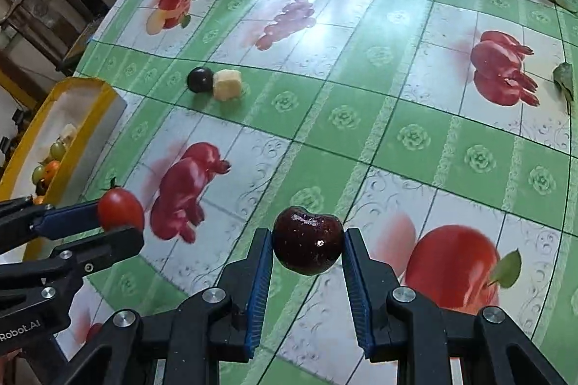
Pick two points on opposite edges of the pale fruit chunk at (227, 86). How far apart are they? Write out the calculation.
Physical size ~ 2.7 cm
Endpoints: (227, 69), (227, 100)
Apparent size = 100 - 69 = 31 px
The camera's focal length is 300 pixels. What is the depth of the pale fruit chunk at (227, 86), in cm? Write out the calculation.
Distance from the camera = focal length * physical size / apparent size = 300 * 2.7 / 31 = 26.1 cm
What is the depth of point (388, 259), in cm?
16.8
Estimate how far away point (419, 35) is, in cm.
23.8
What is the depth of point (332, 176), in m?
0.202
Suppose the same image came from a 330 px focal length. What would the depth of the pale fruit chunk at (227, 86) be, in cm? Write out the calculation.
Distance from the camera = focal length * physical size / apparent size = 330 * 2.7 / 31 = 28.7 cm
